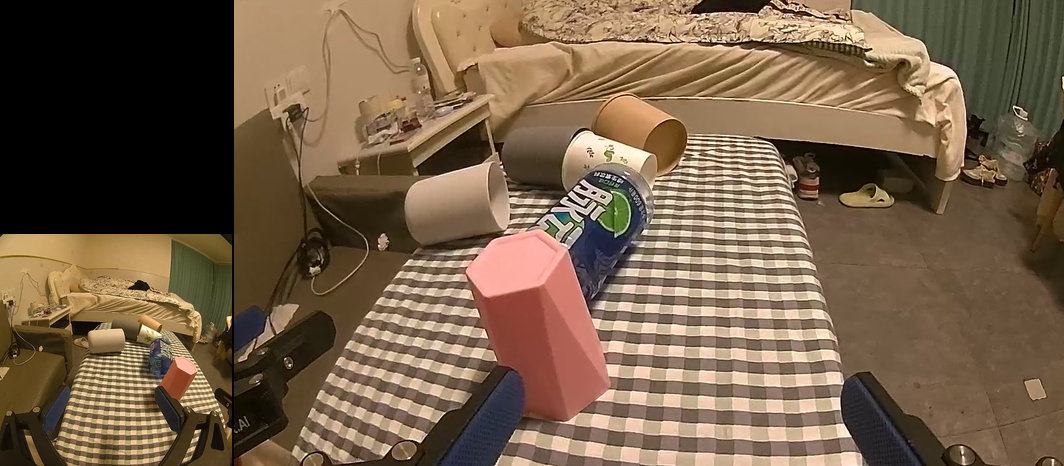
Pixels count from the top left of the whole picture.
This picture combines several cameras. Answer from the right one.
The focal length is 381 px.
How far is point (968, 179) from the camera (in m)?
1.60
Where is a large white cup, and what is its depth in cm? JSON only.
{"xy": [457, 211], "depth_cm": 30.9}
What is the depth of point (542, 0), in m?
1.32
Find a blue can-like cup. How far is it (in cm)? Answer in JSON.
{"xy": [602, 224], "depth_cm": 25.8}
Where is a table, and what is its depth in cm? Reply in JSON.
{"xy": [716, 341], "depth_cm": 24.6}
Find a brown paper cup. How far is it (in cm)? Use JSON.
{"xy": [642, 131], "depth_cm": 39.1}
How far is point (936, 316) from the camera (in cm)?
91.0
